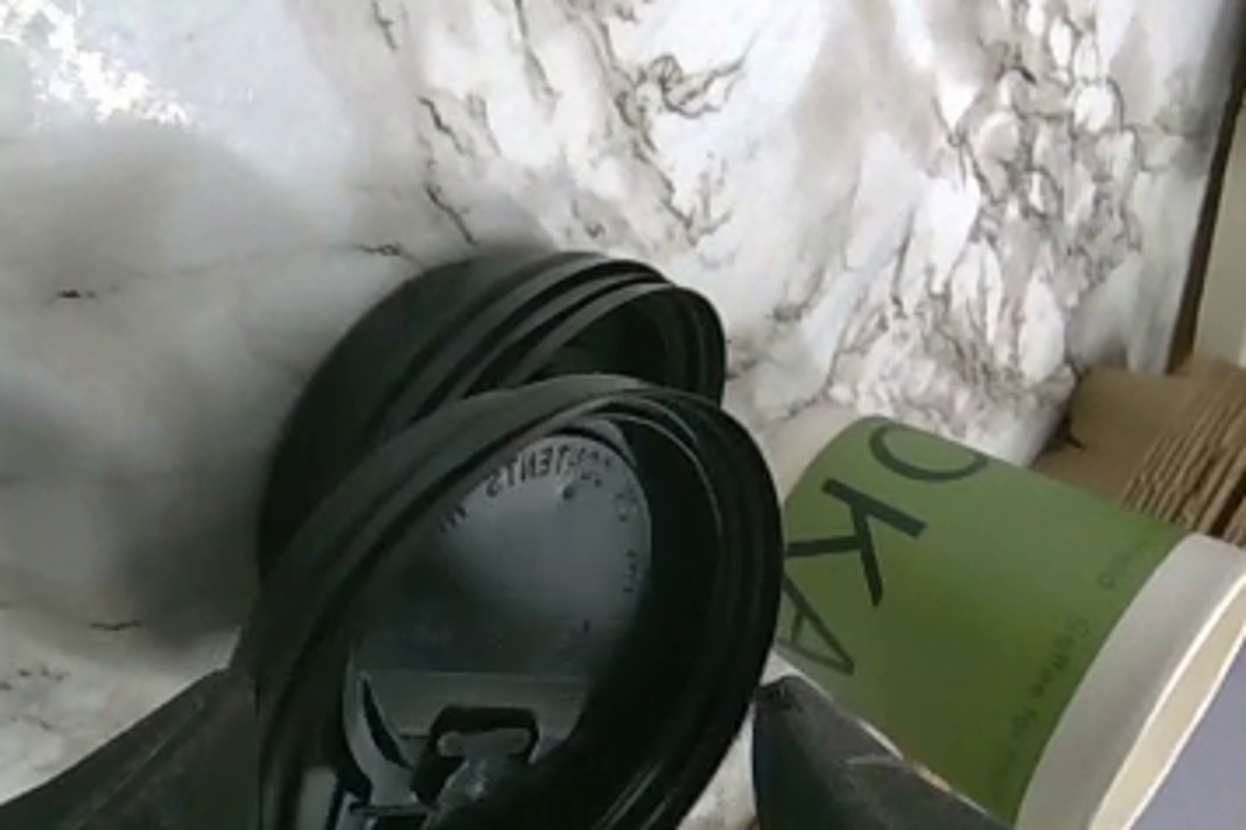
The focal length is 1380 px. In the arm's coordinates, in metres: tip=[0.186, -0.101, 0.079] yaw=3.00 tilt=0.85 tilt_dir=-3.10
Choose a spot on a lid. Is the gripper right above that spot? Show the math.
Lid: pixel (502, 649)
Where the gripper would land: (342, 584)
Gap right in the picture: about 0.026 m
Gap up in the picture: about -0.033 m
Picture right, in the arm's axes = (cos(yaw), sin(yaw)) = (cos(3.00), sin(3.00)) = (-0.990, 0.141)
Picture up, in the arm's axes = (-sin(yaw), cos(yaw)) = (-0.141, -0.990)
Move = gap right * picture right + gap up * picture up = 0.026 * (-0.990, 0.141) + (-0.033) * (-0.141, -0.990) = (-0.021, 0.036) m
New position = tip + move = (0.186, -0.101) + (-0.021, 0.036) = (0.165, -0.065) m
Distance to move = sqrt((-0.021)^2 + 0.036^2) = 0.042 m
Lined up (within 0.02 m)? 0.042 >= 0.02, so no
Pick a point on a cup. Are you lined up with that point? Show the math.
Cup: pixel (1037, 639)
Where the gripper would land: (342, 584)
Gap right in the picture: about 0.145 m
Gap up in the picture: about -0.098 m
Picture right, in the arm's axes = (cos(yaw), sin(yaw)) = (cos(3.00), sin(3.00)) = (-0.990, 0.141)
Picture up, in the arm's axes = (-sin(yaw), cos(yaw)) = (-0.141, -0.990)
Move = gap right * picture right + gap up * picture up = 0.145 * (-0.990, 0.141) + (-0.098) * (-0.141, -0.990) = (-0.130, 0.117) m
New position = tip + move = (0.186, -0.101) + (-0.130, 0.117) = (0.056, 0.016) m
Distance to move = sqrt((-0.130)^2 + 0.117^2) = 0.175 m
Lined up (within 0.02 m)? 0.175 >= 0.02, so no
